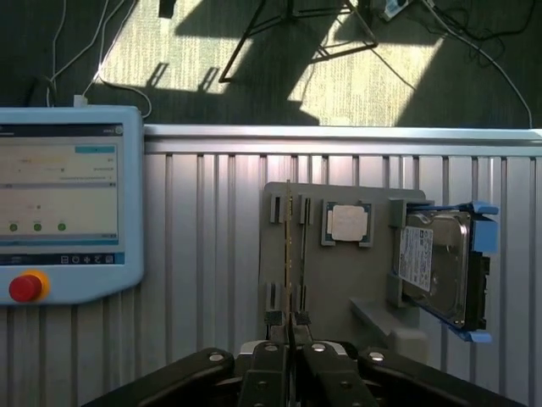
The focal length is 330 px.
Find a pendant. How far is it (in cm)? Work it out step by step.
Pixel: (63, 204)
Edge pixels: (71, 107), (71, 303)
Span in pixels = 303 - 107 = 196 px
True span ≈ 22.7 cm
Distance from the camera = focal length · true span / span in pixels = 330 · 22.7 / 196 = 38.2 cm
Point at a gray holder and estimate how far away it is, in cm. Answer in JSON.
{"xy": [339, 288], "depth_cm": 42.2}
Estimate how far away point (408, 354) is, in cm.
28.6
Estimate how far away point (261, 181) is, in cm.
42.7
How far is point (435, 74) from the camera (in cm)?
129.3
